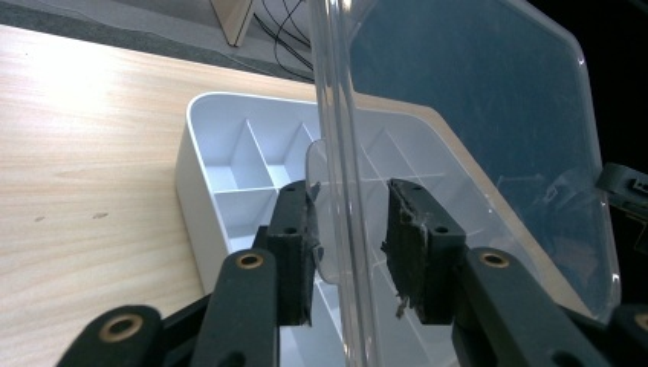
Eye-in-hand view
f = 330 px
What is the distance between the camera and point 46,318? 7.4in.
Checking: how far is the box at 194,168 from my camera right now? 8.7in.
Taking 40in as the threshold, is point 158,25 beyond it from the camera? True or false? True.
